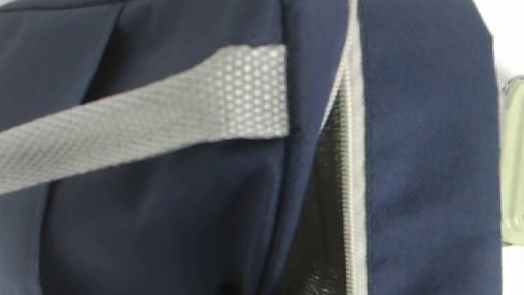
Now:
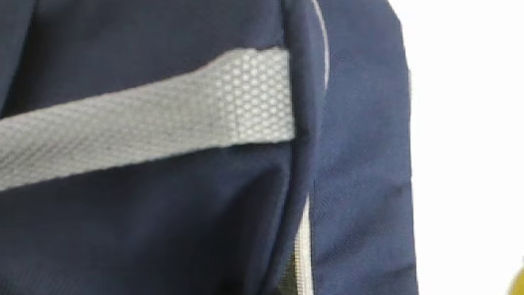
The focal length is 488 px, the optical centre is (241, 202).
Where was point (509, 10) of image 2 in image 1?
out of view
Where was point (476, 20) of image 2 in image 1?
out of view
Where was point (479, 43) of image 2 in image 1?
out of view
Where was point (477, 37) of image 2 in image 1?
out of view
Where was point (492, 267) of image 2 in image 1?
out of view
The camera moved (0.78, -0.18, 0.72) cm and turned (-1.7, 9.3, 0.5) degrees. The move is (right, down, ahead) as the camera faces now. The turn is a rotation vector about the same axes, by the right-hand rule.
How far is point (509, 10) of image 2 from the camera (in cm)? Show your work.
Same point in image 1: out of view, so can't triangulate
Depth ≈ 65.7 cm
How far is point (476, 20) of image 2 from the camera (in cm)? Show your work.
Same point in image 1: out of view, so can't triangulate
Depth ≈ 60.8 cm
